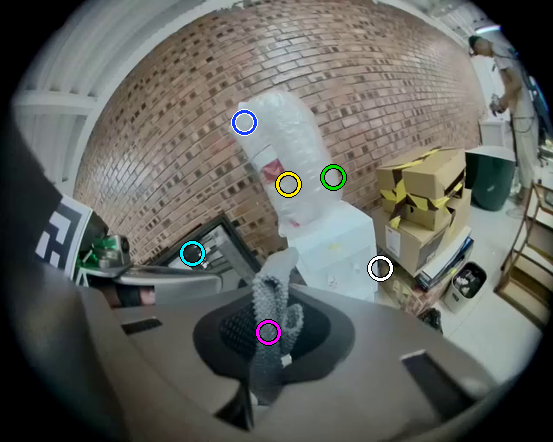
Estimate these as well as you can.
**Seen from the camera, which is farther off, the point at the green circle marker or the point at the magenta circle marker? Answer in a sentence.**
The point at the green circle marker is farther.

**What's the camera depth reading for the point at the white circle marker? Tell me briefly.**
About 738 mm from the camera.

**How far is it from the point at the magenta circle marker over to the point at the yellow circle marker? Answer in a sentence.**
I get 347 mm.

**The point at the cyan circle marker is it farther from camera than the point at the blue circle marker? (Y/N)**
Y.

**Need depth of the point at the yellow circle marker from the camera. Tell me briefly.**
Depth: 369 mm.

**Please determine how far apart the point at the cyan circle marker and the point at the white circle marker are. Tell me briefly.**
Approximately 1114 mm.

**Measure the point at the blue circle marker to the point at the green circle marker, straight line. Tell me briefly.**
Roughly 305 mm.

